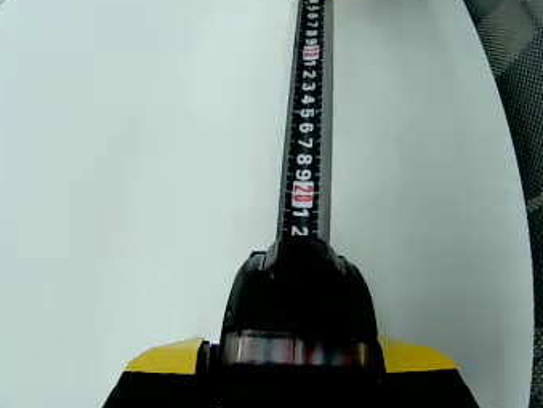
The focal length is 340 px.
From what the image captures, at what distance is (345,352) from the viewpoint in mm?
80

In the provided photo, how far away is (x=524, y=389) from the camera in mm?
128

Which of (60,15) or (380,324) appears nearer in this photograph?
(380,324)

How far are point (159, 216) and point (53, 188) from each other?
3.52 inches

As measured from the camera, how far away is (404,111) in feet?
0.64

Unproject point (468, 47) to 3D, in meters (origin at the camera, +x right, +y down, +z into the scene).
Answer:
(0.152, -0.121, 0.211)

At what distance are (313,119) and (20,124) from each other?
0.24 meters

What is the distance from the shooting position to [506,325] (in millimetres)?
143

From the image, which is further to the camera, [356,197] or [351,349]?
[356,197]

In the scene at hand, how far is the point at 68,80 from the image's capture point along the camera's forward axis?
23.4 cm

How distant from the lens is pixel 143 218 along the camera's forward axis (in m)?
0.18

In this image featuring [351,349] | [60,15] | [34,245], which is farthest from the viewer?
[60,15]

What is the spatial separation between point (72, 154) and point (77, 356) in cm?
13.2

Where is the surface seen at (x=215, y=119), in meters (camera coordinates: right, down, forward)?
(-0.035, -0.052, 0.204)

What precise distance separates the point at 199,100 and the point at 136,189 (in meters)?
0.07

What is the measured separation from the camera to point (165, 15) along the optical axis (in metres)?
0.25

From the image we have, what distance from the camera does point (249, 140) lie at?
196 millimetres

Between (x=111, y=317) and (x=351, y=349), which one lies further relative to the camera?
(x=111, y=317)

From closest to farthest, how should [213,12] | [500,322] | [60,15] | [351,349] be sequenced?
[351,349]
[500,322]
[213,12]
[60,15]

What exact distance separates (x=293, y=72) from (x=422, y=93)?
8.6 centimetres

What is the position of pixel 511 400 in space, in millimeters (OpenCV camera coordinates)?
(126, 112, 128)

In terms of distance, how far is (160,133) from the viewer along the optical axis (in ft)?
0.67
